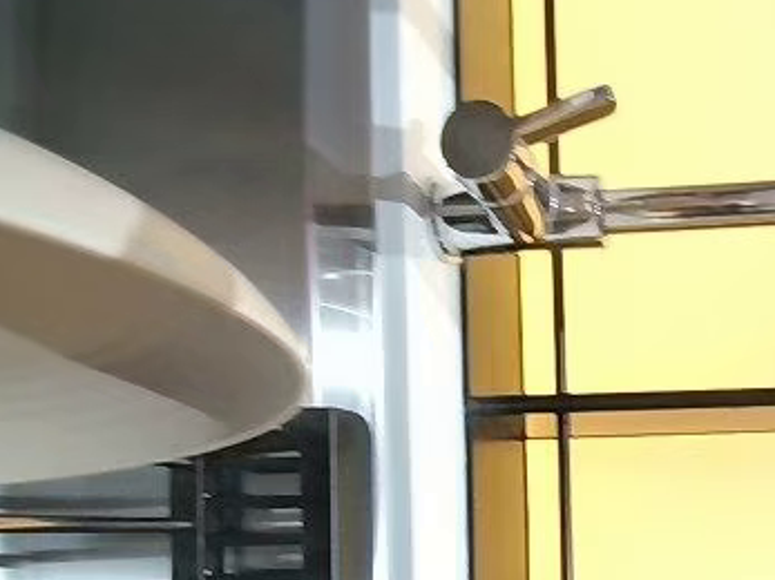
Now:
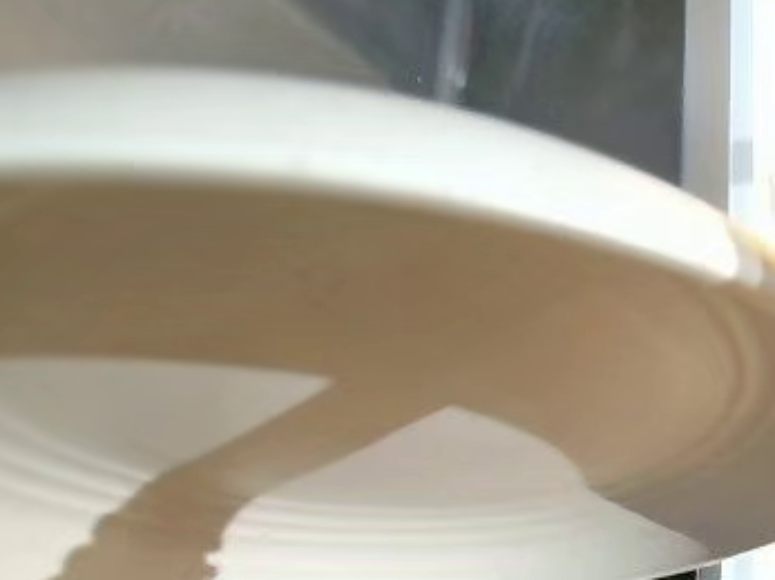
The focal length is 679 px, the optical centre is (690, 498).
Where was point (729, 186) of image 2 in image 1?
[370, 12]
